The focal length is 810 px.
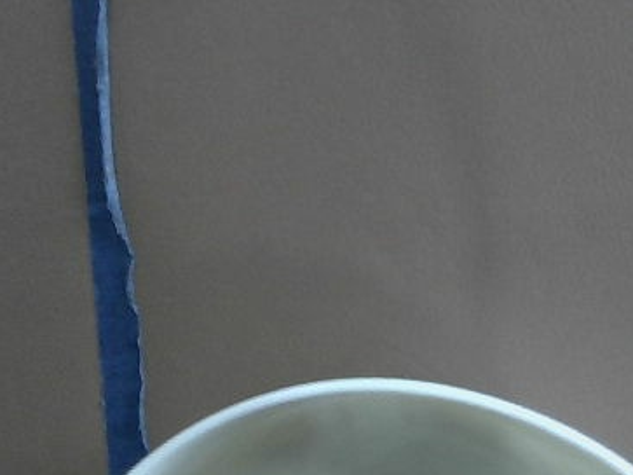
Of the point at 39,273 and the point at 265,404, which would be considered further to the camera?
the point at 39,273

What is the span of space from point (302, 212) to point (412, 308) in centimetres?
3.1

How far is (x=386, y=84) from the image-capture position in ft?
0.564

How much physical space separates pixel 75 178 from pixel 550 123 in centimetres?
10.4

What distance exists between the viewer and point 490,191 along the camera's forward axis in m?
0.170

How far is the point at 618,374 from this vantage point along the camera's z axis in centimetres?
16.7

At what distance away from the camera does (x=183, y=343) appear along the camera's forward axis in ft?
0.589

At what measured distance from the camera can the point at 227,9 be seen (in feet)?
0.577

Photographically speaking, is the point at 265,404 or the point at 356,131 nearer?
the point at 265,404

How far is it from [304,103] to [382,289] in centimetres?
4.3

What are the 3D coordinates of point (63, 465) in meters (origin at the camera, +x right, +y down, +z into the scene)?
(-0.058, 0.052, 0.184)

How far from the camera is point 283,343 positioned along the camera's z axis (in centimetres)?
17.7

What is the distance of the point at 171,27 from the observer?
17.8 cm

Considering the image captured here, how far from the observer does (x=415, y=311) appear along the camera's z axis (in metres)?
0.172

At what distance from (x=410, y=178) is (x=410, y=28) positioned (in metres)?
0.031

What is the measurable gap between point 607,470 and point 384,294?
56mm

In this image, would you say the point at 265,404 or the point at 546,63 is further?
the point at 546,63

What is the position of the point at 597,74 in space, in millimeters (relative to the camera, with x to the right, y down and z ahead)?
(57, -33, 166)

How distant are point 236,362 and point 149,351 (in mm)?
20

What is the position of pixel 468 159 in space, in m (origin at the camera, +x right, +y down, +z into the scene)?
(0.032, -0.016, 0.170)

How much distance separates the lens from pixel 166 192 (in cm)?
17.9
